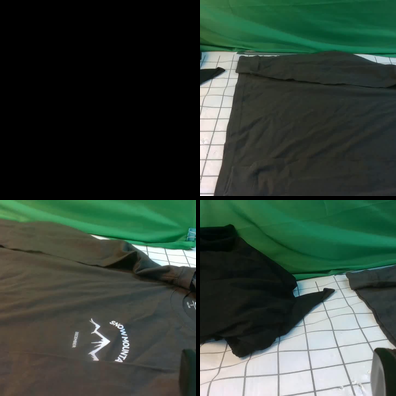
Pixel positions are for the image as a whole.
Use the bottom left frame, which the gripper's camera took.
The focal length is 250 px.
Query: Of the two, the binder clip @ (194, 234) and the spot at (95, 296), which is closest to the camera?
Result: spot at (95, 296)
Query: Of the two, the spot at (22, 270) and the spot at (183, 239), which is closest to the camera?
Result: spot at (22, 270)
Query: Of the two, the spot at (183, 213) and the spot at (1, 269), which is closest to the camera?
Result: spot at (1, 269)
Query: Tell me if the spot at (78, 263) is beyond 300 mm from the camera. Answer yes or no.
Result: Yes.
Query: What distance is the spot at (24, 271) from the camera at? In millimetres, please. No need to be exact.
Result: 463
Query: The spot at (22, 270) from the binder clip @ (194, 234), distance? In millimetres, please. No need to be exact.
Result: 411
